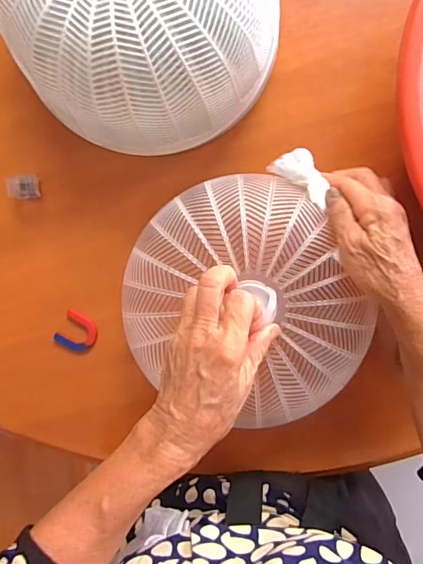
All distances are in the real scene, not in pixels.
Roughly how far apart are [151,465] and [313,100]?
376mm

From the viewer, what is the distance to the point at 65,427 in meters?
0.49

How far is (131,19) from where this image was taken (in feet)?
1.11

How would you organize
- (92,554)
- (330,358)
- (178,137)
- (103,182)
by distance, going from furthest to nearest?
1. (103,182)
2. (178,137)
3. (330,358)
4. (92,554)

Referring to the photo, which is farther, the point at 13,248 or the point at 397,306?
the point at 13,248

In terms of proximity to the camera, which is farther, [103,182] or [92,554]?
[103,182]

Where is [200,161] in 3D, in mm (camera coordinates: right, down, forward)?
(-9, -122, 472)

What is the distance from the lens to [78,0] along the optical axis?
340 millimetres

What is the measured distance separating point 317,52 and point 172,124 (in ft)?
0.59

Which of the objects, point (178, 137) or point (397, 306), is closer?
point (397, 306)

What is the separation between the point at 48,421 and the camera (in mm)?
487

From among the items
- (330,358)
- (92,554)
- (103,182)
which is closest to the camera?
(92,554)

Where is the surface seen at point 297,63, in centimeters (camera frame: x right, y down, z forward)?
(8.8, -21.8, 46.4)

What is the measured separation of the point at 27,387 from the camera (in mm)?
485

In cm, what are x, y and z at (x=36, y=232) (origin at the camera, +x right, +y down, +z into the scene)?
(-17.7, -4.8, 48.4)

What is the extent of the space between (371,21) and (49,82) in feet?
1.02

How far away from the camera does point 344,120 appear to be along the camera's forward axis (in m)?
0.46

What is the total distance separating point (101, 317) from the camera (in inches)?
19.04

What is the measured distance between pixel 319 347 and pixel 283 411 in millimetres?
65

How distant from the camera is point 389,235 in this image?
330 mm

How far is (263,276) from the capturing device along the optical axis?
36.3 cm

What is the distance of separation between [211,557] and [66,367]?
0.26 meters

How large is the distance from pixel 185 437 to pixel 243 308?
96mm
